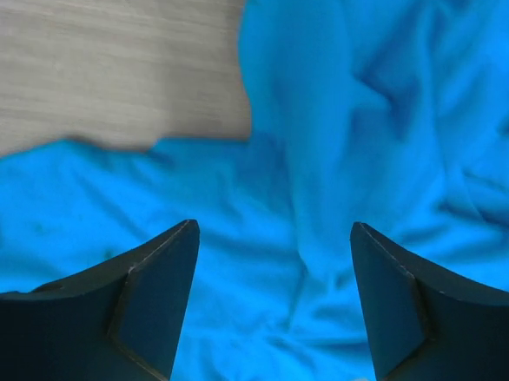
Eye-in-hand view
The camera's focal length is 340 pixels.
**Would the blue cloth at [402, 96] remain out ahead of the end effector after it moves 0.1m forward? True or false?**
false

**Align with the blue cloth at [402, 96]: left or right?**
Pretty sure it's right.

